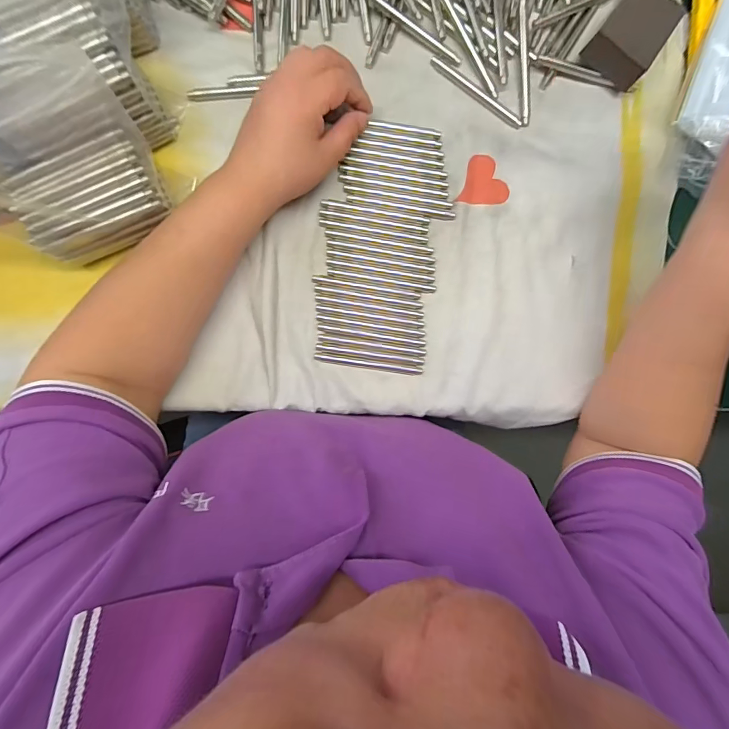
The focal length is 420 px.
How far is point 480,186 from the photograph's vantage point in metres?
0.361

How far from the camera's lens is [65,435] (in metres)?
0.245

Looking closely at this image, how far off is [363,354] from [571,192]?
0.228m

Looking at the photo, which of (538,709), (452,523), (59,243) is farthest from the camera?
(59,243)

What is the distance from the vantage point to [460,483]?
0.959 ft

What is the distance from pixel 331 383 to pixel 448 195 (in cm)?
19.1

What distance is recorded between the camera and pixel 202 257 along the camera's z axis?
12.01 inches

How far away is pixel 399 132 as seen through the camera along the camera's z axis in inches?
14.02

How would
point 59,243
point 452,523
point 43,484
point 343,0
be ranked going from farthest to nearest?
point 343,0 → point 59,243 → point 452,523 → point 43,484

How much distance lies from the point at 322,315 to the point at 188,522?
0.191 metres

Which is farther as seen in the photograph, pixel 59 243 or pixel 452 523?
pixel 59 243

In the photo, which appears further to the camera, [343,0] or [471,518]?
[343,0]

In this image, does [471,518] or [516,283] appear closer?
[471,518]

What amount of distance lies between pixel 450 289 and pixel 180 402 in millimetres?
251

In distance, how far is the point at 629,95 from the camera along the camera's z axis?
1.195ft

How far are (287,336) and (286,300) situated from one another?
32mm

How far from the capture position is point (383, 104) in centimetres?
36.0

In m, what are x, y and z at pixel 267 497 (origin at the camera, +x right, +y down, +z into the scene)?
(-0.062, 0.084, 0.265)

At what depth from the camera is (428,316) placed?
36.3 cm

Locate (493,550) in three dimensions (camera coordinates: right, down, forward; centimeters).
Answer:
(7.8, 11.2, 25.2)

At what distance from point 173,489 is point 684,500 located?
344 mm

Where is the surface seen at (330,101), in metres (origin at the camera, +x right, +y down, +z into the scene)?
(-0.025, -0.189, 0.300)

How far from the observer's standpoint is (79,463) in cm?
23.5
